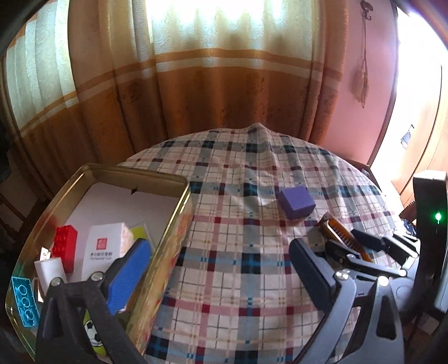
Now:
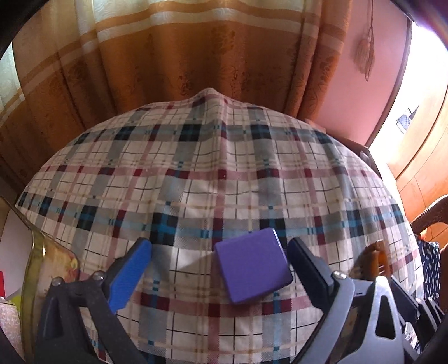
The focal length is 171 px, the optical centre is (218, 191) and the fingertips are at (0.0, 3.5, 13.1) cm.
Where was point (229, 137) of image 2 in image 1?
[273, 151]
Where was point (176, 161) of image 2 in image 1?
[248, 161]
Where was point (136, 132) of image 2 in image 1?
[217, 145]
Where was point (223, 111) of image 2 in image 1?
[268, 137]
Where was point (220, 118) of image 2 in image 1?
[268, 141]
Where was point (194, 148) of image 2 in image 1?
[256, 156]
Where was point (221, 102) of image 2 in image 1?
[266, 132]
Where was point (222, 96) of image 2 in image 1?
[265, 128]
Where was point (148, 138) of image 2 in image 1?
[226, 149]
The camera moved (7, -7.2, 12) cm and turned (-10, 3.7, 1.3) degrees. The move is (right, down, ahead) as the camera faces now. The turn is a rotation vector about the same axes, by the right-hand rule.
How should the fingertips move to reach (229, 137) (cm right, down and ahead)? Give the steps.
Same point in image 1: (273, 151)
Lens distortion: too large to triangulate
Depth ≈ 16.6 cm
Right of the camera ≈ 1.0 cm
Down from the camera ≈ -5.5 cm
From the fingertips = (right, down, depth) - fingertips = (1.0, -5.5, 16.6) - (0.0, 3.5, 13.1) = (1.0, -9.0, 3.5) cm
Between the fingers? no
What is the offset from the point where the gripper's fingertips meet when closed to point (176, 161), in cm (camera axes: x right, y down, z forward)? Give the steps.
Same point in image 1: (248, 161)
Lens distortion: small
With the camera's turn undone = (248, 161) rotated by (10, -3.7, -1.3) degrees = (237, 129)
Parallax in x = 237 - 176 = 61 px
Pixels from centre = 237 - 218 = 19 px
Depth = (focal length * move right - pixels from centre * move ahead) / parallax = (171 * 7 - 19 * 12) / 61 = (1197 - 228) / 61 = 969 / 61 = 15.9 cm
Right of the camera = (x - centre x) * depth / focal length = (176 - 218) * 15.9 / 171 = -3.9 cm
Down from the camera = (y - centre y) * depth / focal length = (161 - 191) * 15.9 / 171 = -2.8 cm
From the fingertips = (right, down, depth) - fingertips = (-3.9, -2.8, 15.9) - (0.0, 3.5, 13.1) = (-3.9, -6.3, 2.8) cm
Between the fingers? no
